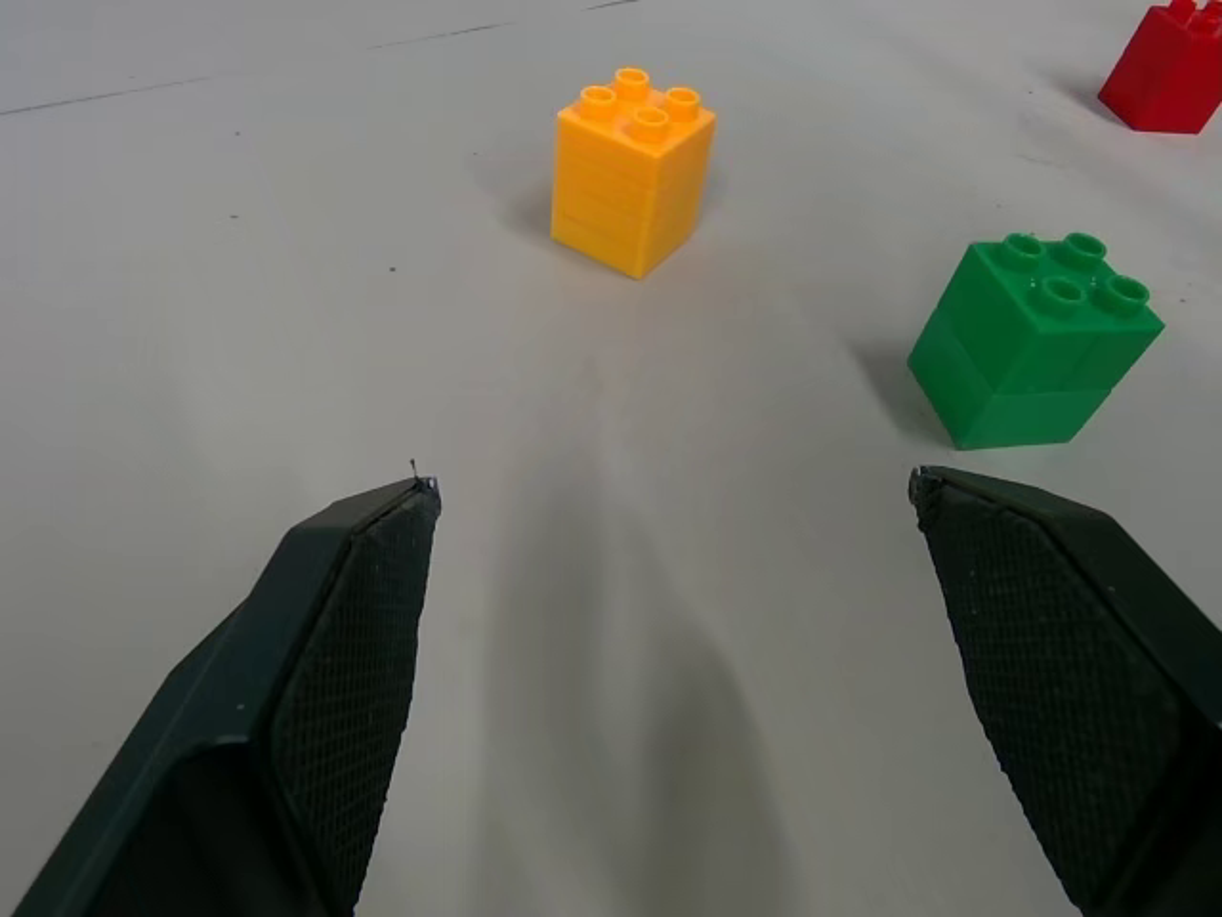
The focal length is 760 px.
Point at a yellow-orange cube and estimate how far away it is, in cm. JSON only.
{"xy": [631, 170], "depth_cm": 18.9}
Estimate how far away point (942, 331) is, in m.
0.184
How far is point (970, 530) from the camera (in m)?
0.088
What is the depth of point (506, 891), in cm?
11.5
